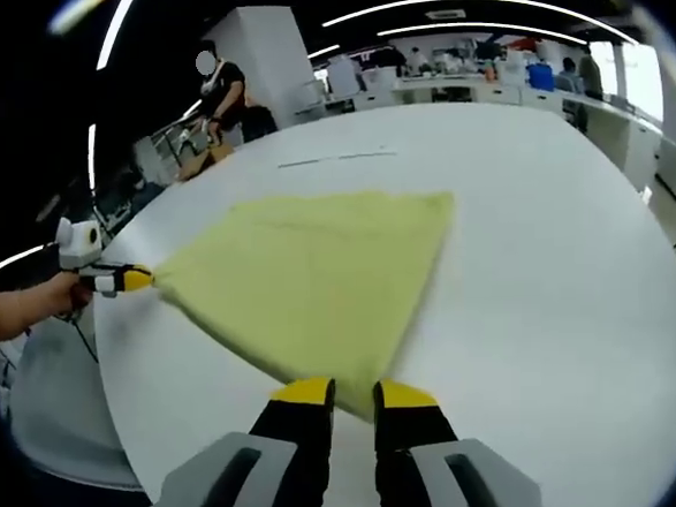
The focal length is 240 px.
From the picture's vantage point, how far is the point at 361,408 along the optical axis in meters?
0.115

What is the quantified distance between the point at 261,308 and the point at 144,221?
1.057m

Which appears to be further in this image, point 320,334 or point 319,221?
point 319,221

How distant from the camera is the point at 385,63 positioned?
137.58 inches

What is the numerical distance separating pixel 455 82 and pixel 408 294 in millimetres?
2428

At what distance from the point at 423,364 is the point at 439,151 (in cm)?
32.9

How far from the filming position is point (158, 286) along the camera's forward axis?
298 millimetres

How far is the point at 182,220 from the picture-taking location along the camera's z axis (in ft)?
1.749

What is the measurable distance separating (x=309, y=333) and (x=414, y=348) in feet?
0.229

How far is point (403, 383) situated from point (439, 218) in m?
0.153

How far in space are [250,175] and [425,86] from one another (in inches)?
83.58

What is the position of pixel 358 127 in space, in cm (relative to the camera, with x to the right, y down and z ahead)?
(5.4, -35.6, 62.1)

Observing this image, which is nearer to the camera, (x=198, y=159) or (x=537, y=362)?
(x=537, y=362)

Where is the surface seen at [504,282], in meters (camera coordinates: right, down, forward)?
(0.119, 0.020, 0.145)

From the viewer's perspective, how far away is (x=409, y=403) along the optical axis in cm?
8.0

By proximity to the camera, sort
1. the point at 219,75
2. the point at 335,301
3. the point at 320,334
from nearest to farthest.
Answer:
the point at 320,334 → the point at 335,301 → the point at 219,75

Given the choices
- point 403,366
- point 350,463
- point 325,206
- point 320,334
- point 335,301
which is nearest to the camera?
point 350,463

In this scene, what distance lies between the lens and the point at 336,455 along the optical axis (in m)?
0.100

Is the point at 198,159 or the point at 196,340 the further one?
the point at 198,159

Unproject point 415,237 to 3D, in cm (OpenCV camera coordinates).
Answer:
(6.7, -1.4, 20.5)

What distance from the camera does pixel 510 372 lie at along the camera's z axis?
10.1 centimetres

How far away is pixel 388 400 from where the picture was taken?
0.276ft

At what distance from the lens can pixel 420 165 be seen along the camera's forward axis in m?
0.319
